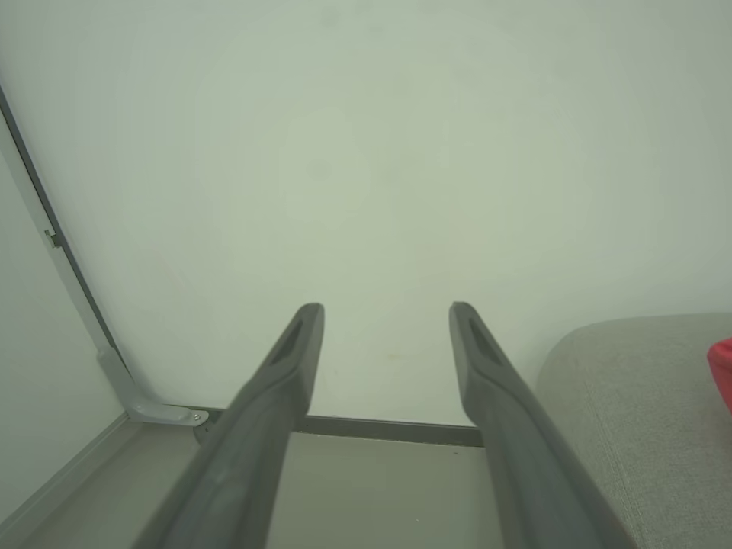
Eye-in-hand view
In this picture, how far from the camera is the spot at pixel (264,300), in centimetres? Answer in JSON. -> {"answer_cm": 72.3}
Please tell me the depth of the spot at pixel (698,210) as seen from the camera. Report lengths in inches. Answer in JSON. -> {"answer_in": 17.5}
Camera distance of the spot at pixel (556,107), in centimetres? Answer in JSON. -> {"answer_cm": 45.8}
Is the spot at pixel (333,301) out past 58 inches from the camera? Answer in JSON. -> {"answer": false}
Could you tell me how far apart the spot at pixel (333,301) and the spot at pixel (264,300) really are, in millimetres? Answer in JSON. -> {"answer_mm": 141}
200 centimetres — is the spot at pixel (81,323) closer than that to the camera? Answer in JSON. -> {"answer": true}
